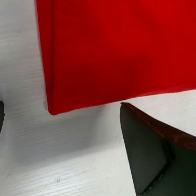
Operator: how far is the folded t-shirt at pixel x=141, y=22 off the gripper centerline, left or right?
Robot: 2.3 inches to the right
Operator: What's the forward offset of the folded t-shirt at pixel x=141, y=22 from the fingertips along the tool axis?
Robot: 1.9 inches
